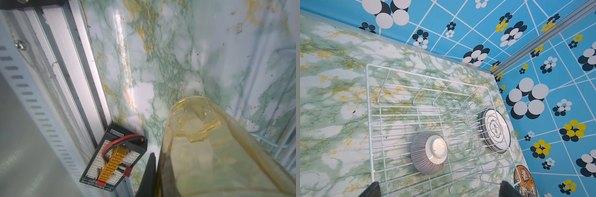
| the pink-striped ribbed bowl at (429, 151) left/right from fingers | Left: 2.2 cm |
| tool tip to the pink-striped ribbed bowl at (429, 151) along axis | 20.9 cm |
